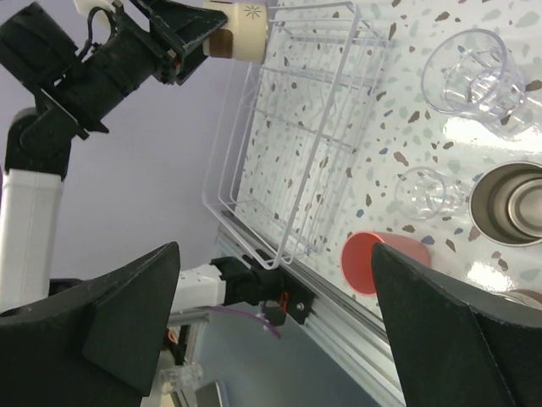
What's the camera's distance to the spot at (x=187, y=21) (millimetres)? 376 millimetres.
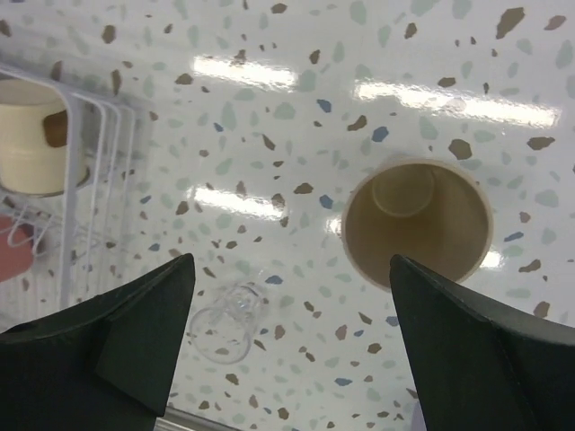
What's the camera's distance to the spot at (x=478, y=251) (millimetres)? 207 millimetres.
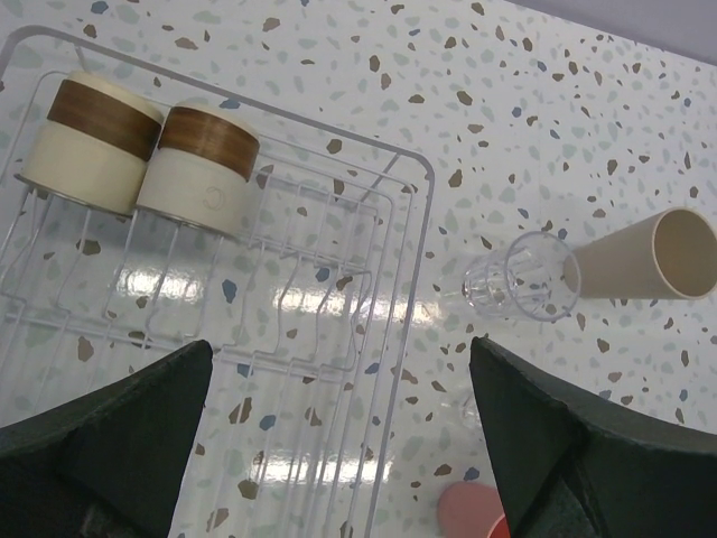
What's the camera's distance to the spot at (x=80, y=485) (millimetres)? 80 millimetres.
